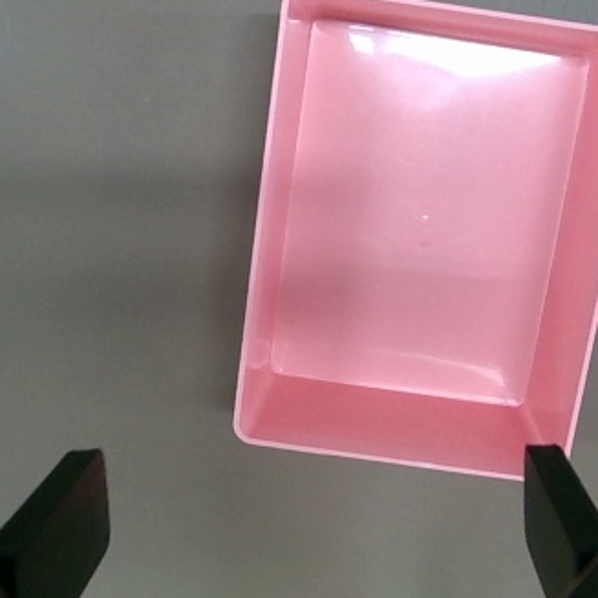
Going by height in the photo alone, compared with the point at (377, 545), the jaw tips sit higher.
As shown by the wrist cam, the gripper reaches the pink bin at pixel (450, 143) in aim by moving up.
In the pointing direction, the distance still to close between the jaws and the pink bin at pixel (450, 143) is 16 inches.
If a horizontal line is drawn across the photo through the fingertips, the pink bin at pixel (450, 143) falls above it.
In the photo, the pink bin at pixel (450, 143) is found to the right of the gripper.
